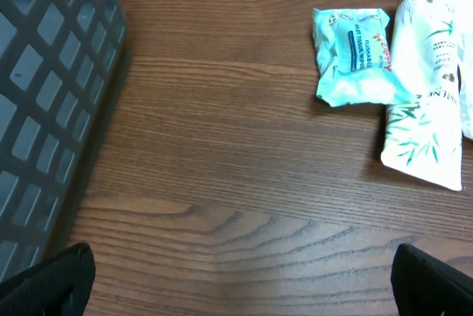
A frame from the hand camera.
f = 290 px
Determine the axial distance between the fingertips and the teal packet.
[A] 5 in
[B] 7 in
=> [B]
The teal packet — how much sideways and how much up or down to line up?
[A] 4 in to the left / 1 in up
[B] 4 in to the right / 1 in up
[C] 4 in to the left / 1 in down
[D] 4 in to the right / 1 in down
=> [B]
